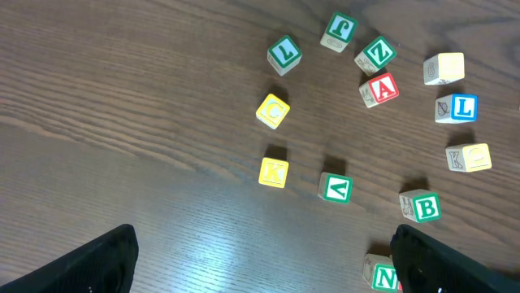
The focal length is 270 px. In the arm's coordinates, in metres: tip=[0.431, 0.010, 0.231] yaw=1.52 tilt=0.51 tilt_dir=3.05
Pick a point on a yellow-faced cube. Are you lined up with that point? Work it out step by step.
Yellow-faced cube: at (273, 110)
Spot straight below the gripper: (256, 183)
Offset right in the image ≈ 0.019 m
Offset up in the image ≈ 0.087 m
Image right, in the arm's axes = (cos(yaw), sin(yaw)) = (cos(1.52), sin(1.52)) = (0.051, 0.999)
Image up, in the arm's axes = (-sin(yaw), cos(yaw)) = (-0.999, 0.051)
Move = offset right * image right + offset up * image up = 0.019 * (0.051, 0.999) + 0.087 * (-0.999, 0.051) = (-0.086, 0.023) m
Target = tip + move = (0.431, 0.010) + (-0.086, 0.023) = (0.345, 0.033) m
Distance to move = sqrt((-0.086)^2 + 0.023^2) = 0.089 m
Lined up (within 0.02 m)? 0.089 >= 0.02, so no
